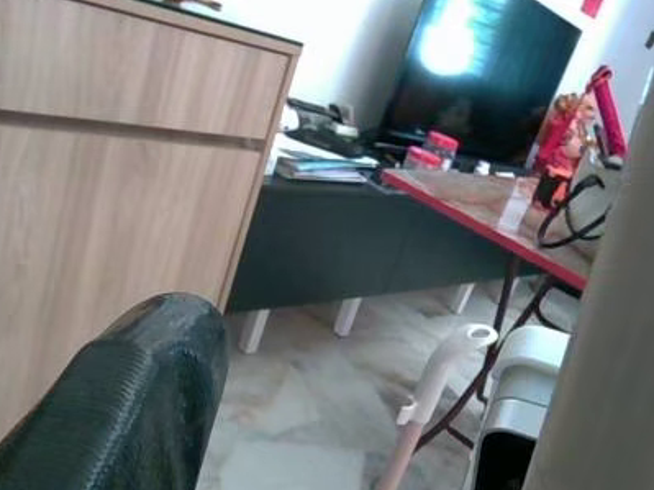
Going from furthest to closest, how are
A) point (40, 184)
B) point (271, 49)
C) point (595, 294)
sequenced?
point (271, 49) → point (40, 184) → point (595, 294)

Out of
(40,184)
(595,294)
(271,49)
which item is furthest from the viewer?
(271,49)

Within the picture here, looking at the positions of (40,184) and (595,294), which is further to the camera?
(40,184)

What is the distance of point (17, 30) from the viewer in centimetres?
84.7

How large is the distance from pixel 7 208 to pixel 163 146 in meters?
0.238

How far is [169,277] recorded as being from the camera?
3.837ft

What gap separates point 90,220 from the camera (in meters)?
1.024

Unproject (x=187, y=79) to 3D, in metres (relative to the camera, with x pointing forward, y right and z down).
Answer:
(1.023, -0.208, -0.247)

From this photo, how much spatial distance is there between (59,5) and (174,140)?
10.01 inches

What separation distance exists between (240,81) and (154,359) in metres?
1.059

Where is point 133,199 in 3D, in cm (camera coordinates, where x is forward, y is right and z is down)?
(105.2, -29.9, -6.9)

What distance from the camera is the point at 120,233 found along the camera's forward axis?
106.6cm

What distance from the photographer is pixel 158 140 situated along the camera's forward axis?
40.75 inches

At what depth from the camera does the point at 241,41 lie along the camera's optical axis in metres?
1.064

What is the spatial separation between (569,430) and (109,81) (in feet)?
3.163

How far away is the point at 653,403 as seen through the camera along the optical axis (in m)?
0.063

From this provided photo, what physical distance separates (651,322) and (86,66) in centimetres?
95.6

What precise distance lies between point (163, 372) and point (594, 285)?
1.91 inches

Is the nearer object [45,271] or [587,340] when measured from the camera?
[587,340]

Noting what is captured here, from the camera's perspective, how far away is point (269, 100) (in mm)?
1153

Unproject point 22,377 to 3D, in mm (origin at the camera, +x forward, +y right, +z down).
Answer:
(1072, -488, 215)

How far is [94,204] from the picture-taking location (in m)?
1.016

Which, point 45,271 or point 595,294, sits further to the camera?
point 45,271
